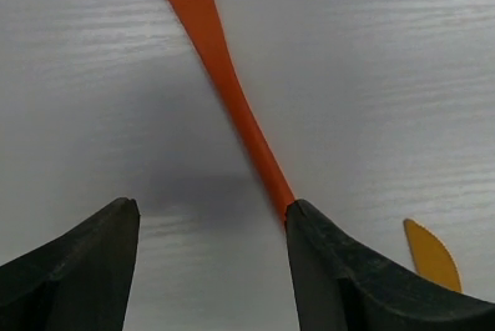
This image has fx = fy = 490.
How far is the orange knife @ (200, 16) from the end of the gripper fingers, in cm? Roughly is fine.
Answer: 6
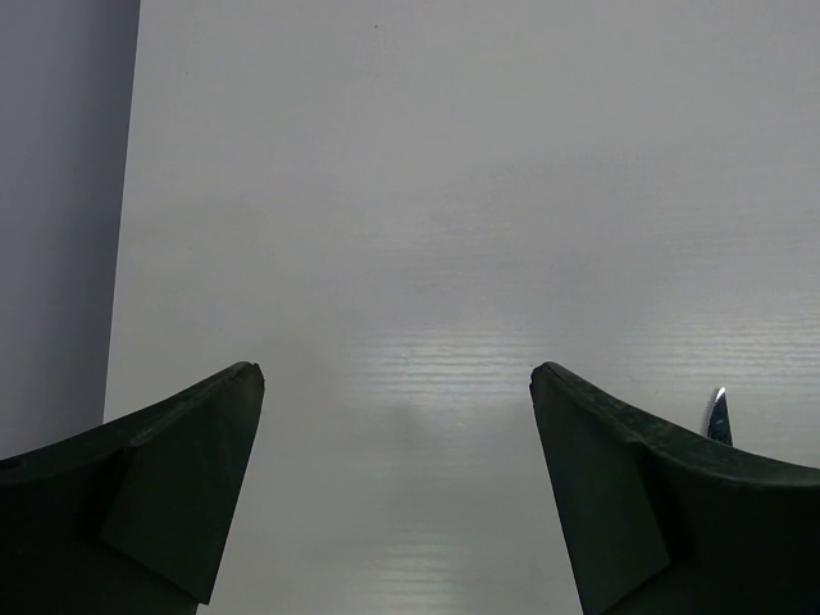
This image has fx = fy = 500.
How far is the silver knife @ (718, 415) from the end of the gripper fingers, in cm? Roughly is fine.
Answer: 17
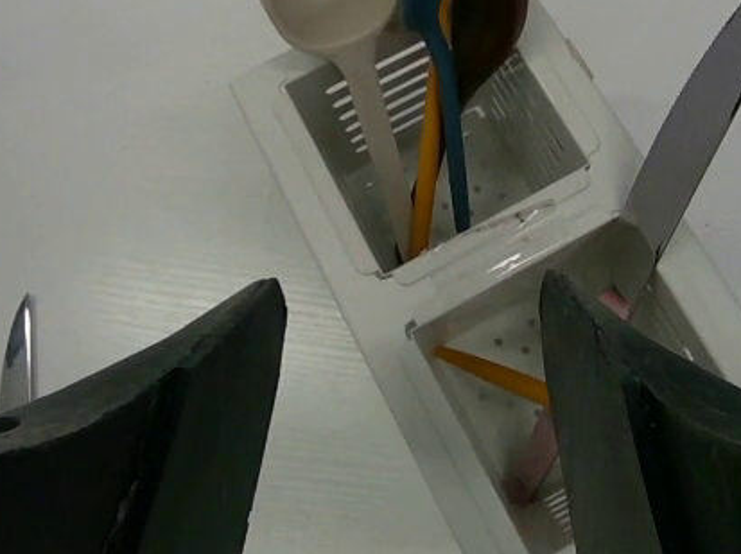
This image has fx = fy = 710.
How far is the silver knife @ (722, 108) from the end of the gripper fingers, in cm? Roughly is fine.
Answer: 9
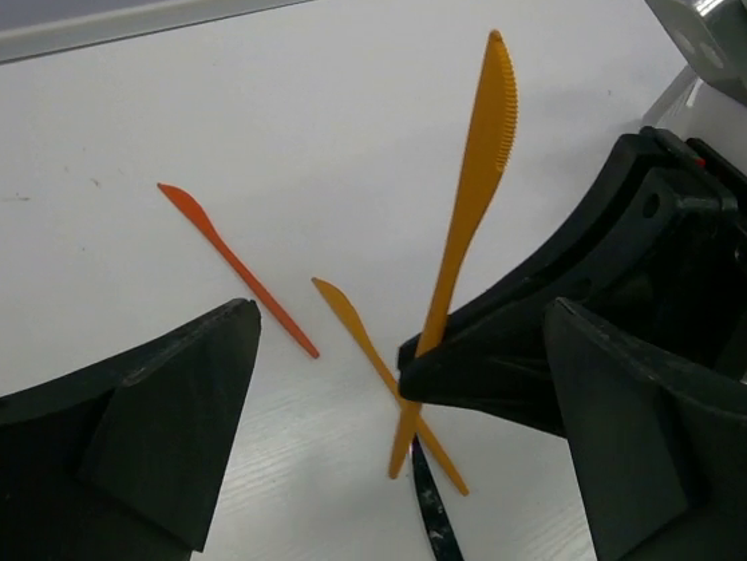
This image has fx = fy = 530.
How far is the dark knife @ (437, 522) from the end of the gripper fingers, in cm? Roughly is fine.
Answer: 26
